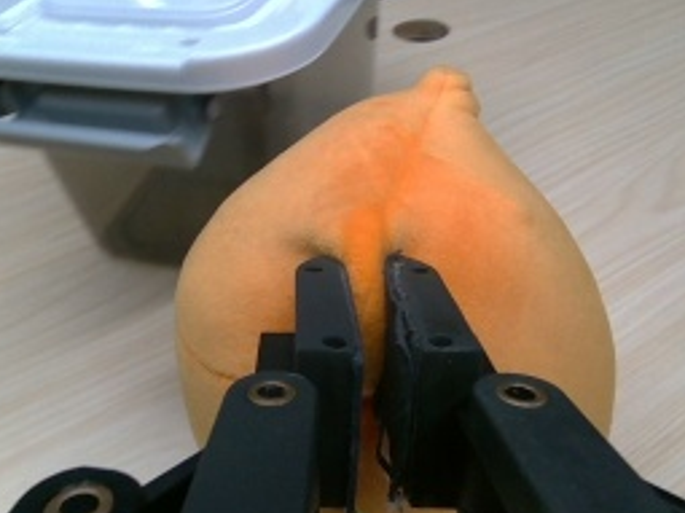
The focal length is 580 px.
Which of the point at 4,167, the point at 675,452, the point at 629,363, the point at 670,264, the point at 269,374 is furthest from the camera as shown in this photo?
the point at 4,167

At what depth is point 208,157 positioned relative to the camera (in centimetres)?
24.7

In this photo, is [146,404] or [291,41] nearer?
[291,41]

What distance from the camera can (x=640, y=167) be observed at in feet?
1.215

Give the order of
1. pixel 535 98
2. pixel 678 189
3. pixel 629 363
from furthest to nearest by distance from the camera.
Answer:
pixel 535 98, pixel 678 189, pixel 629 363

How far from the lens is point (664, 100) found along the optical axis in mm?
428

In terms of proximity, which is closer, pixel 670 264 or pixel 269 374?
pixel 269 374

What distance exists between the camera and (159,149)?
209 mm

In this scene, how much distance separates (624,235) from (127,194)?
0.264 m

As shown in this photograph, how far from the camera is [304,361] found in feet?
0.252

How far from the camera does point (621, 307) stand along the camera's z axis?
11.31 inches

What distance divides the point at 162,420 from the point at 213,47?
0.156 metres

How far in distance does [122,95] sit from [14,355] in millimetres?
148

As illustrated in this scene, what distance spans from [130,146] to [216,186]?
0.056 meters

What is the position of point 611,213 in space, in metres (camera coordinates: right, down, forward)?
(0.151, -0.024, 0.339)

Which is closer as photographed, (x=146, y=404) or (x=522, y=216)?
(x=522, y=216)

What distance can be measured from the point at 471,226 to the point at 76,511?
0.085 meters

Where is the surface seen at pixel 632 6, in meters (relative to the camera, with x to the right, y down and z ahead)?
(0.263, -0.227, 0.548)

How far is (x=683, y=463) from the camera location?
0.231 m

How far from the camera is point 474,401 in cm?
7.3

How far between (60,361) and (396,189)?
0.737 ft

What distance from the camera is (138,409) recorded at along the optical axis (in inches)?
9.98

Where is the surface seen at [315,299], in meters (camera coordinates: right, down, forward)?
(-0.004, 0.007, 0.089)
